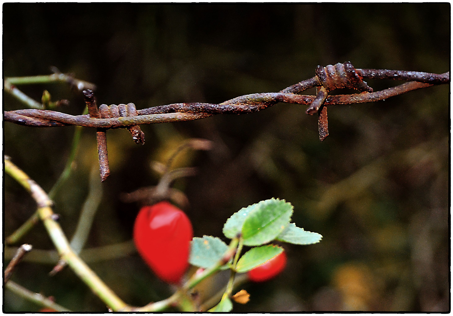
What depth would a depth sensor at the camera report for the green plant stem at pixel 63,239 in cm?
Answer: That's 17.0 cm.
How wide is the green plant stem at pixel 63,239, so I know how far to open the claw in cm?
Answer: Best guess: 0.4 cm.
